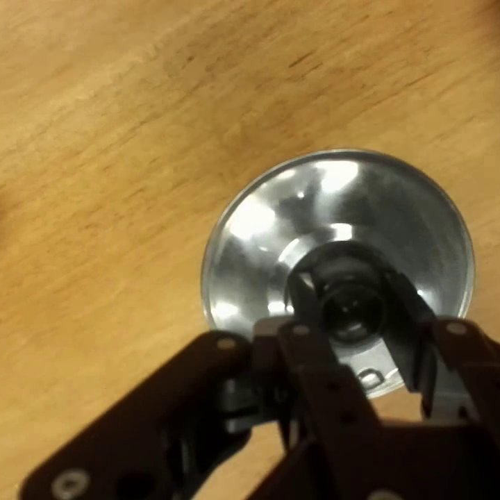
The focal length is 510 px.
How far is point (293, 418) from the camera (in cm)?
10.2
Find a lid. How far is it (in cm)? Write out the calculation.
Pixel: (343, 195)
Edge pixels: (206, 251), (465, 226)
Span in the image = sqrt((465 - 206)**2 + (251 - 226)**2) = 260 px
True span ~ 9.1 cm
Depth = focal length * true span / span in the image = 510 * 9.1 / 260 = 17.9 cm
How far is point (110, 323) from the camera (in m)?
0.269
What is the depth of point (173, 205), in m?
0.245
